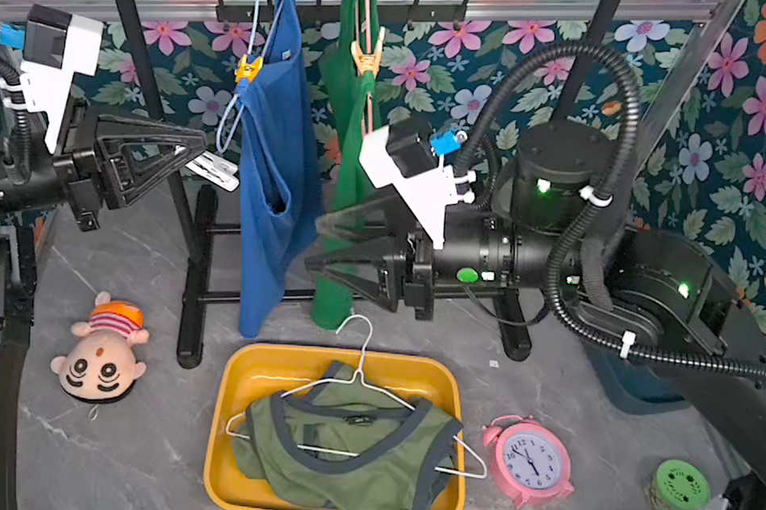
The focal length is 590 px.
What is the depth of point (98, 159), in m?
0.429
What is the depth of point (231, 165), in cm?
49.0
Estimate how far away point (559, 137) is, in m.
0.382
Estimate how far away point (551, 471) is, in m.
0.839
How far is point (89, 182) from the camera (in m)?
0.410
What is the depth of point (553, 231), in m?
0.389
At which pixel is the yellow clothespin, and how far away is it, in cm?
(247, 69), 58.8 cm
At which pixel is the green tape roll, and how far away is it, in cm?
(686, 490), 79.5 cm
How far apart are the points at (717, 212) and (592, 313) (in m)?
0.784
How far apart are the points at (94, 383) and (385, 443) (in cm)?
43.7
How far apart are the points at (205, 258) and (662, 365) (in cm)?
80.6
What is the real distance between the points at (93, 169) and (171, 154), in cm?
6.9
